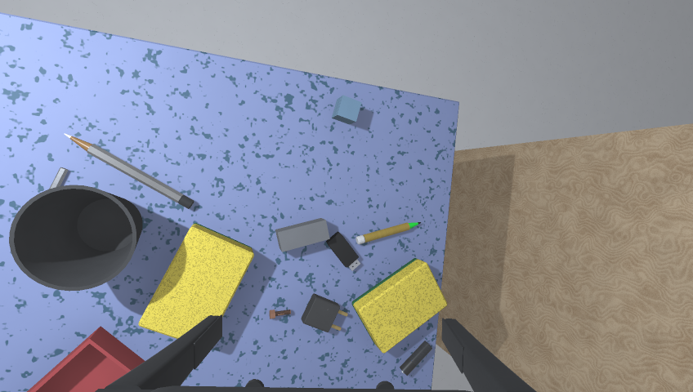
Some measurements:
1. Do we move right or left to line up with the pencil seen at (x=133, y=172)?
left
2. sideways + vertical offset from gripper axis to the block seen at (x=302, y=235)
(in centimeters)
Needs 4.6 cm to the left and 0.4 cm up to point at the block seen at (x=302, y=235).
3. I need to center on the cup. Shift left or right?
Going by the photo, left.
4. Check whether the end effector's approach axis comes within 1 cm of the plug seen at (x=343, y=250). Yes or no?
no
